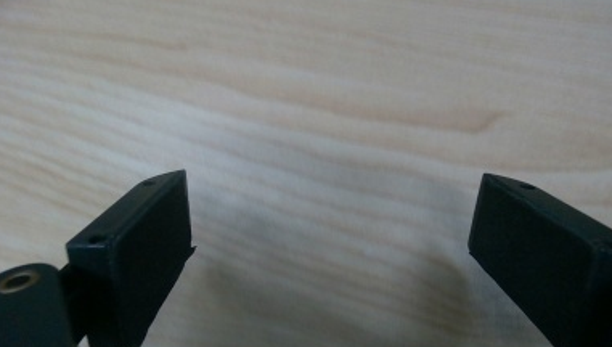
1. Of the two, the spot at (x=373, y=58) and the spot at (x=190, y=272), which is closest to the camera?
[A] the spot at (x=373, y=58)
[B] the spot at (x=190, y=272)
[B] the spot at (x=190, y=272)
2. Of the two, the spot at (x=440, y=211) and the spot at (x=15, y=76), which is closest to the camera?
[A] the spot at (x=440, y=211)
[B] the spot at (x=15, y=76)
[A] the spot at (x=440, y=211)
3. How far away from the viewer does the spot at (x=609, y=151) sit?
[A] 7 cm
[B] 13 cm
[B] 13 cm
